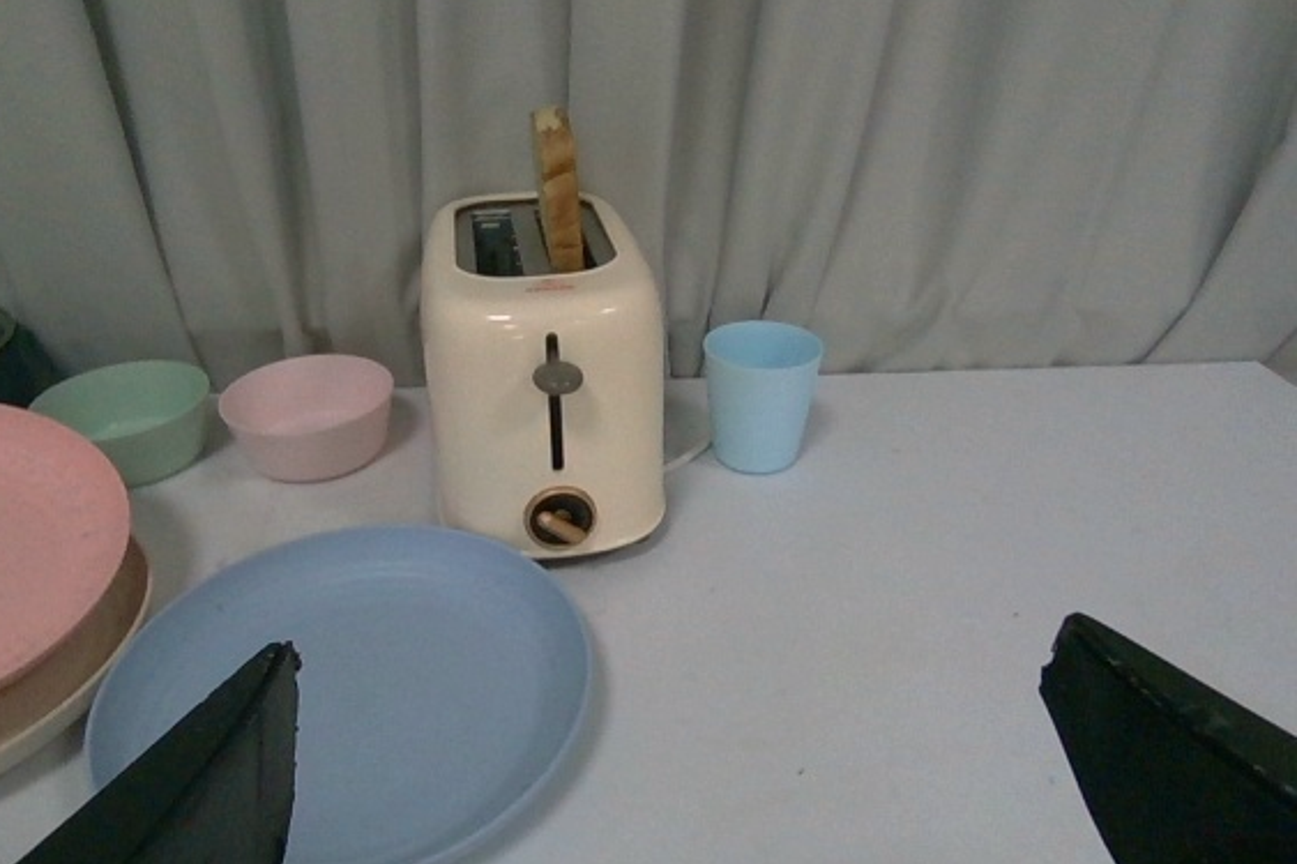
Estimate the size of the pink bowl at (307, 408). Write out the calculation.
Real size: about 11.2 cm
Opposite edges: (222, 418), (388, 418)
Size in the image = 388 - 222 = 166 px
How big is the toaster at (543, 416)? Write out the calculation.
Real size: about 20.6 cm
Opposite edges: (541, 224), (545, 558)
Size in the image = sqrt((545 - 541)^2 + (558 - 224)^2) = 334 px
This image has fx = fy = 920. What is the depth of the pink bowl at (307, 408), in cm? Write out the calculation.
Distance = focal length * real size / size in the image = 920 * 11.2 / 166 = 62.1 cm
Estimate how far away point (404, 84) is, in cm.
59.4
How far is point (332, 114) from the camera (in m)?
0.590
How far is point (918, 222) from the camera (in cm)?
64.9
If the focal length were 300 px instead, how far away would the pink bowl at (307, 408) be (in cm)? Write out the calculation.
Distance = focal length * real size / size in the image = 300 * 11.2 / 166 = 20.2 cm
